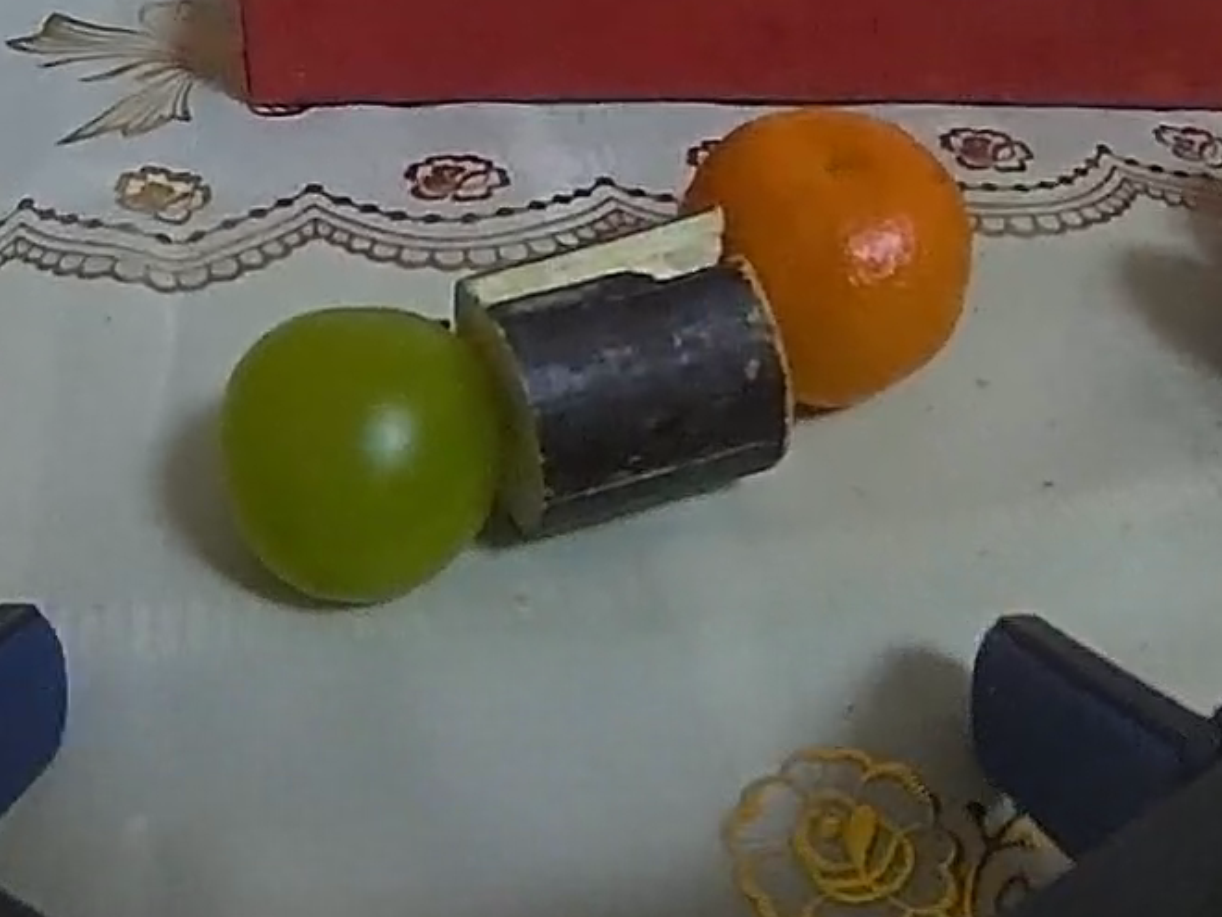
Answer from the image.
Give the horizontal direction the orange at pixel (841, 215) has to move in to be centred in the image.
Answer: Left.
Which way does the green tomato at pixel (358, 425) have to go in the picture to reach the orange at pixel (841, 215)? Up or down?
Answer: Up.
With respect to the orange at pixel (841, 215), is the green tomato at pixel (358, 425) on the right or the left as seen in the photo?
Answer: Left.
